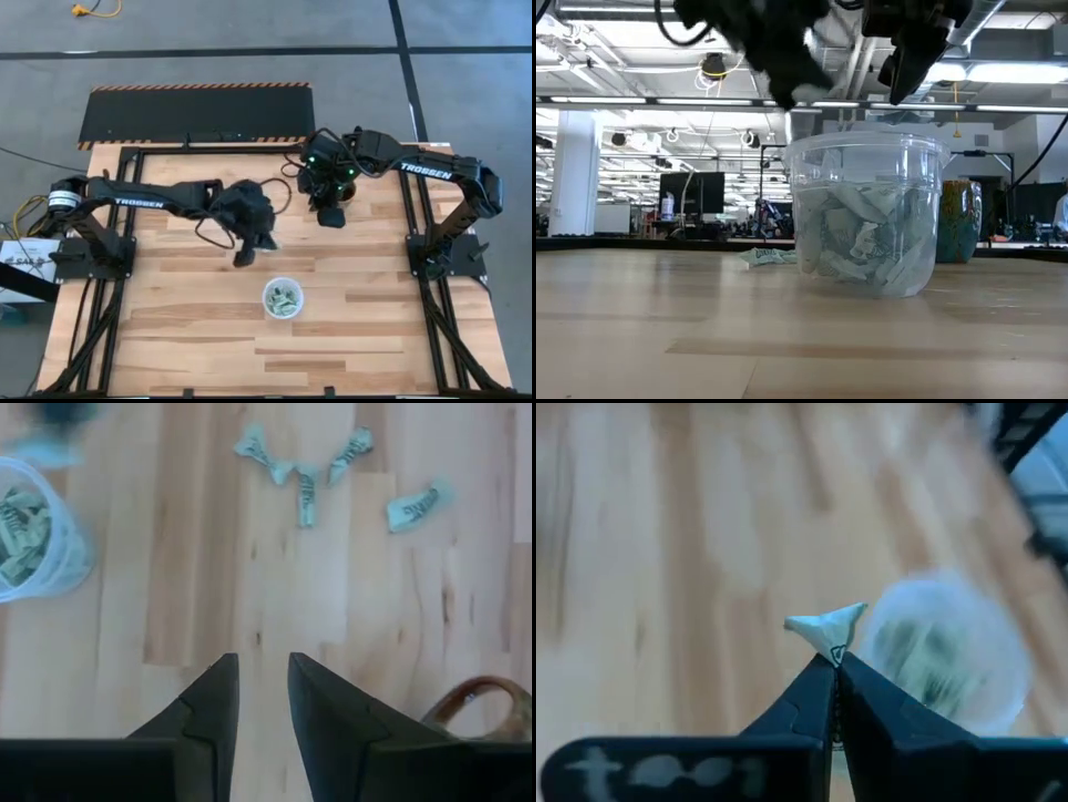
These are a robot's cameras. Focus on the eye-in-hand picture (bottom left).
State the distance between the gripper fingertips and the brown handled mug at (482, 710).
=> 275 mm
